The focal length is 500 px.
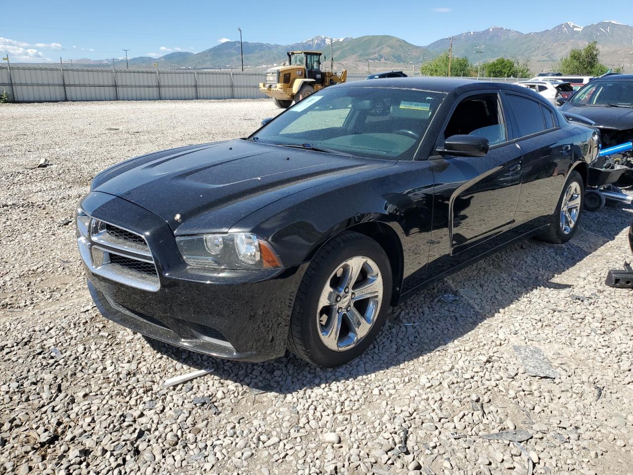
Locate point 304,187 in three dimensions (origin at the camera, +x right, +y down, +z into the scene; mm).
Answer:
(-67, -278, 2801)

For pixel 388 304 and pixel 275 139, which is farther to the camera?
pixel 275 139

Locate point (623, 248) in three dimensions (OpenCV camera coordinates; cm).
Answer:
(322, 11, 528)

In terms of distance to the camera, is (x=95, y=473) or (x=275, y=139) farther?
(x=275, y=139)

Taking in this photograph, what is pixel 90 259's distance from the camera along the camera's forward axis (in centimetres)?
289

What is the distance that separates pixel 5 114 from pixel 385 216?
23.5m

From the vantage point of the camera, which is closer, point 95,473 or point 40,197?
point 95,473

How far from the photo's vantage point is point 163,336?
8.82 ft

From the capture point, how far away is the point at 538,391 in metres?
2.87

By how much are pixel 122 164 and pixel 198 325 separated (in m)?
1.70

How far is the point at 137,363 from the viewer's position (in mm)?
3032

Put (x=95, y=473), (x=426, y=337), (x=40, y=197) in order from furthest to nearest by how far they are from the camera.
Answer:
(x=40, y=197) → (x=426, y=337) → (x=95, y=473)

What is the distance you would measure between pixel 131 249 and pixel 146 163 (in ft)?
3.71

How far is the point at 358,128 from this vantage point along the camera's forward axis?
377 centimetres

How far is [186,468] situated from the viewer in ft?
7.43

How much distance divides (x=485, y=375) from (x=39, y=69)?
1452 inches

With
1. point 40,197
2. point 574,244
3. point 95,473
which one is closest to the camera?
point 95,473

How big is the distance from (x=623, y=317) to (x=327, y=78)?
26.5 m

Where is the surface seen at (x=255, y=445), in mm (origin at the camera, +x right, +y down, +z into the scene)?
(-293, 997, 2416)

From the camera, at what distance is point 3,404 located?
2.63 metres

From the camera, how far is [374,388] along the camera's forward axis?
2.87 m

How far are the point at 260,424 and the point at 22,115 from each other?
23308mm

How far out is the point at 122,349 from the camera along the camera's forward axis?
3.17m
